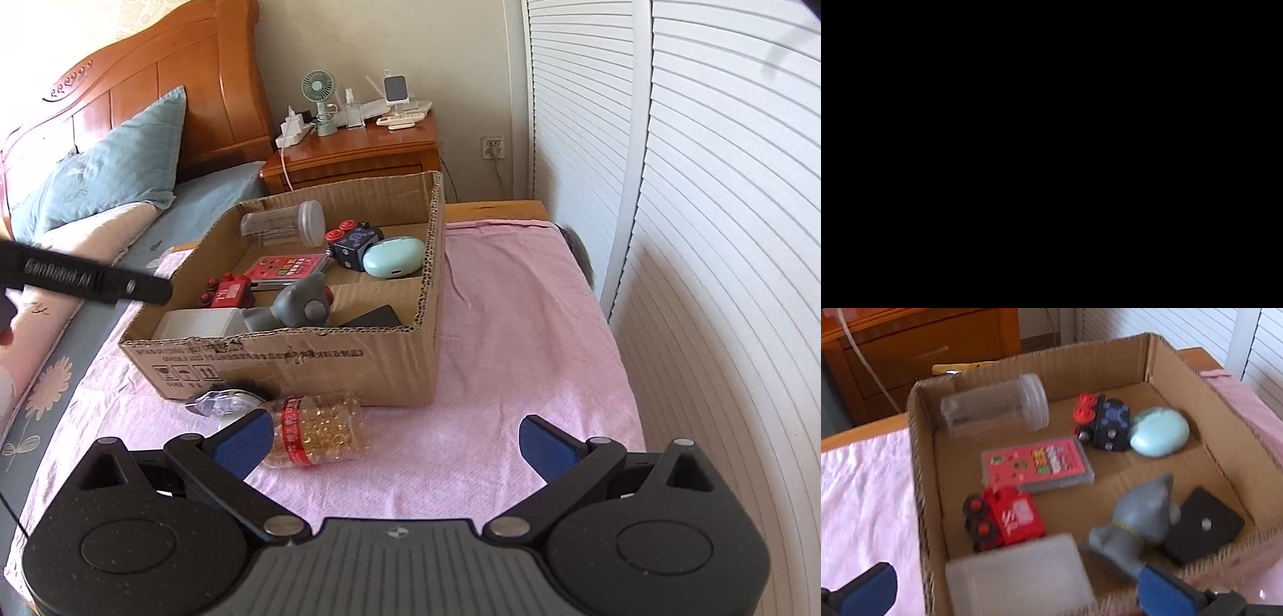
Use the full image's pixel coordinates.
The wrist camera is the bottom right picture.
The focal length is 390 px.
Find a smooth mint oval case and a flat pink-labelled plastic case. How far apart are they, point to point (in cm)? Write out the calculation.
Smooth mint oval case: pixel (1159, 439), depth ≈ 31.8 cm
Flat pink-labelled plastic case: pixel (1037, 465), depth ≈ 31.9 cm
Offset in the image plane ≈ 10.8 cm
Depth offset = 31.9 - 31.8 = 0.1 cm
Distance = √(offset in the image plane² + depth offset²) = √(10.8² + 0.1²) = 10.8 cm
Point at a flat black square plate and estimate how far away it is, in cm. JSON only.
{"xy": [1205, 527], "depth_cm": 26.6}
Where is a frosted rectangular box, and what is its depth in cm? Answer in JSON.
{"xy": [1022, 589], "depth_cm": 22.2}
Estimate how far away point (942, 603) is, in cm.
21.0
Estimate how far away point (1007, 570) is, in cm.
22.9
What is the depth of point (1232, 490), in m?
0.29
